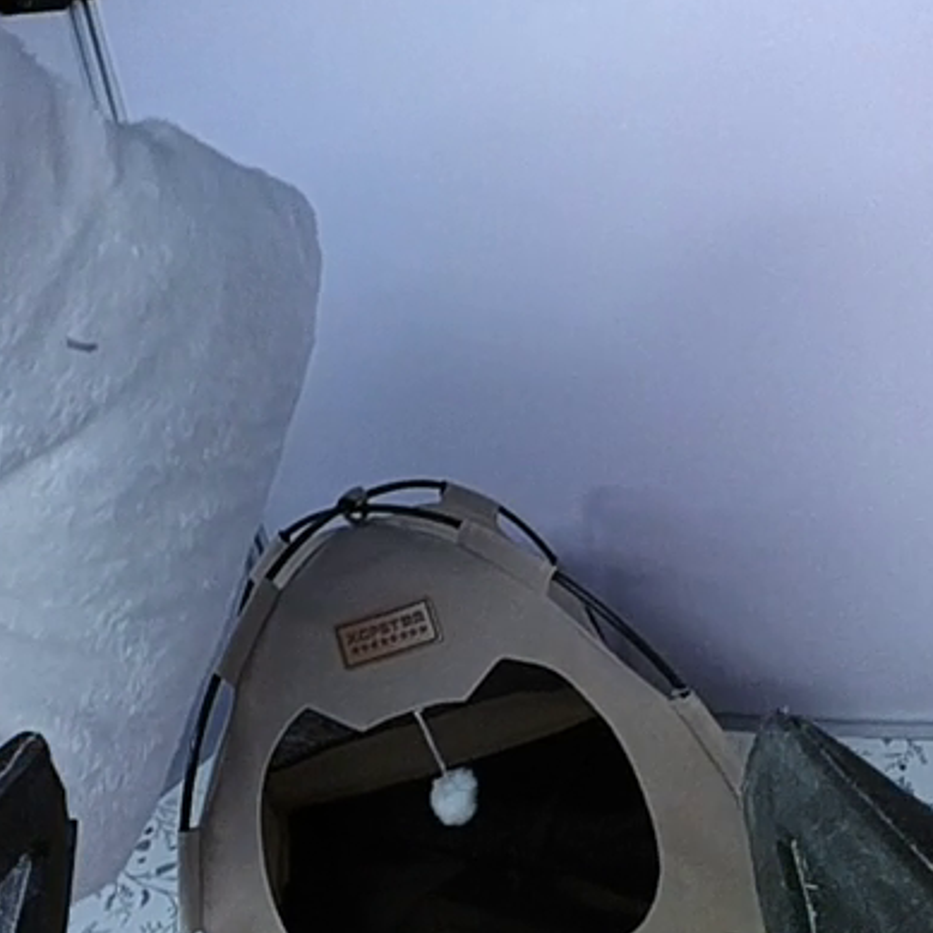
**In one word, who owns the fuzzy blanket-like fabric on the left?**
Unknown

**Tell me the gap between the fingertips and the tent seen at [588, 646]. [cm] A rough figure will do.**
That's about 41 centimetres.

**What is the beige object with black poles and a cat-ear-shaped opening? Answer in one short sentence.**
It is a small pet tent.

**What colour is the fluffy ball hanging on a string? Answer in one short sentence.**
The fluffy ball is white.

